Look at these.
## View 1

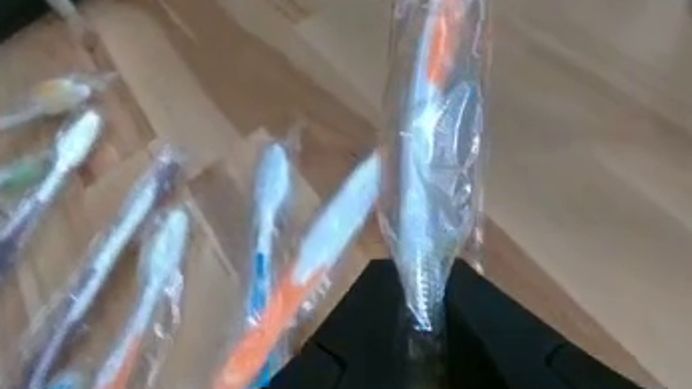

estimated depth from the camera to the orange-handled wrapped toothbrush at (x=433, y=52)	124 millimeters
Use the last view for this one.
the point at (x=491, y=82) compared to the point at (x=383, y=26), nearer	the point at (x=491, y=82)
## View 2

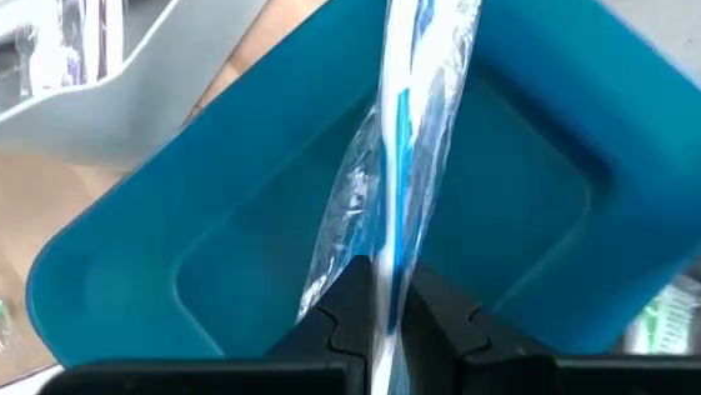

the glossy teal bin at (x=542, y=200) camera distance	173 millimeters
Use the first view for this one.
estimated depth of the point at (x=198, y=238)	274 millimeters
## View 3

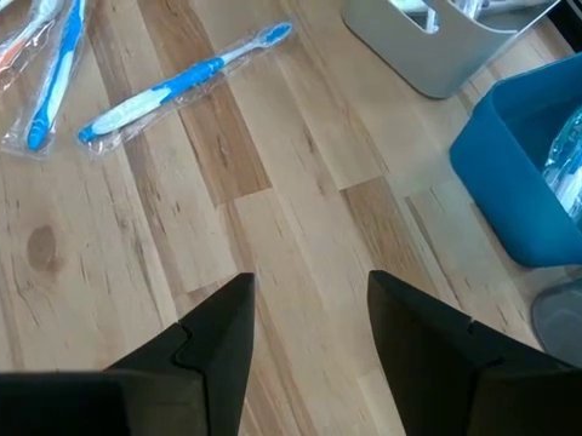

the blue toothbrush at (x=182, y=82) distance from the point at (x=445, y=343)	272 millimeters
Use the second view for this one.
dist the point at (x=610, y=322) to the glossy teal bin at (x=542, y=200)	73 millimeters
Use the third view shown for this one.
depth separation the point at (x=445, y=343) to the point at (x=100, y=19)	235 millimeters
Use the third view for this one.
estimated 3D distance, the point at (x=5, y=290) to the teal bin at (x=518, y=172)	319 millimeters
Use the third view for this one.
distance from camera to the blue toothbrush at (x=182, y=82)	286 millimeters
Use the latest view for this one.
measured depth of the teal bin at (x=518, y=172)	246 millimeters
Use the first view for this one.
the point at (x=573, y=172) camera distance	231 millimeters
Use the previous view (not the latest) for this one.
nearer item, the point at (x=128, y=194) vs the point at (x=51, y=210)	the point at (x=128, y=194)
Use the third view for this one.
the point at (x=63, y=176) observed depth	255 millimeters
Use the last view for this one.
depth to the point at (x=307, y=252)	262 millimeters
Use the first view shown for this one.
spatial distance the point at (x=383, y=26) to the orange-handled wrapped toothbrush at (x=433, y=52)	194 millimeters
